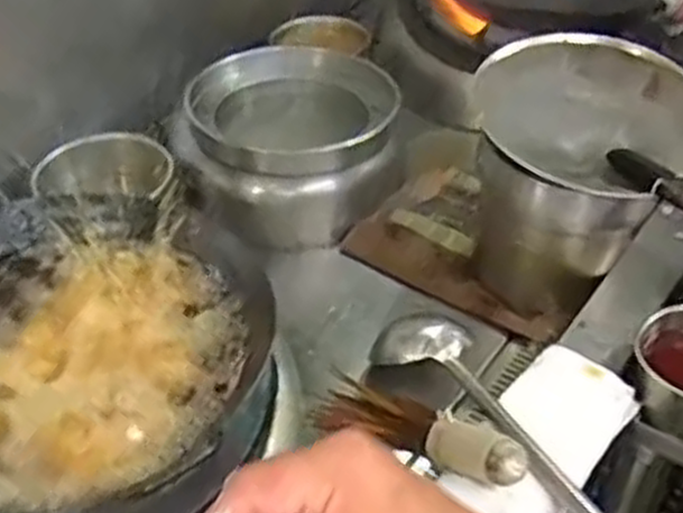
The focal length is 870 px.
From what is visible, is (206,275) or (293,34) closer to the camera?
(206,275)

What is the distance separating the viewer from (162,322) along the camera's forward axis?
90.1 cm

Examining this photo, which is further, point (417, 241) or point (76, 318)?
point (417, 241)

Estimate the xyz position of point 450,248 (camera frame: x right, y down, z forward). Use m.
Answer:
(0.160, -0.012, 1.297)

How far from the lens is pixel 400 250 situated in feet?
4.272

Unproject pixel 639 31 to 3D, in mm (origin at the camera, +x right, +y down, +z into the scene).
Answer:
(536, -405, 1593)

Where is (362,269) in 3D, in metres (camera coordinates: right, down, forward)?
(0.031, 0.020, 1.298)

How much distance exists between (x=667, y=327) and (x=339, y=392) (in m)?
0.394

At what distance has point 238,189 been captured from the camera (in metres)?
1.310

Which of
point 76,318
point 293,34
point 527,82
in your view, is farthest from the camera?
point 293,34

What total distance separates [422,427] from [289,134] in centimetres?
64.6

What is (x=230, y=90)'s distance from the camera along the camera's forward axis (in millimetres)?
1422

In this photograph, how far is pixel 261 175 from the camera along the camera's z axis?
130.1cm

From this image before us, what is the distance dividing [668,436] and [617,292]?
0.756 feet

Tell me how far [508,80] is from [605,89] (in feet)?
0.411

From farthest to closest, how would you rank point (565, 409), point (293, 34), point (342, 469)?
point (293, 34), point (565, 409), point (342, 469)

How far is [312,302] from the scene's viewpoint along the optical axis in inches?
52.01

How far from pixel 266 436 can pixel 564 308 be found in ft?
1.683

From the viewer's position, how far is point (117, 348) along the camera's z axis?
862 mm

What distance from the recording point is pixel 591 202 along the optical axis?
1.035 m

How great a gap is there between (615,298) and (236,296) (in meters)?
0.526

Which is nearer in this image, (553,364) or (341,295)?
(553,364)

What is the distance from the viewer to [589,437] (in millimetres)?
996
